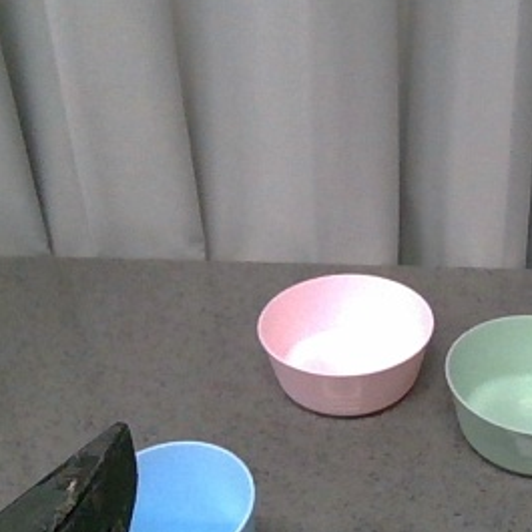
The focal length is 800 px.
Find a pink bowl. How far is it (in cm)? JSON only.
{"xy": [344, 336], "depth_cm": 60.4}
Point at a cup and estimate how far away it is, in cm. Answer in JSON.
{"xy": [205, 476], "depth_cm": 39.9}
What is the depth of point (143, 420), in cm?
53.4
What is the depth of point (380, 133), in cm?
65.0
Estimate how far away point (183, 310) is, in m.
0.650
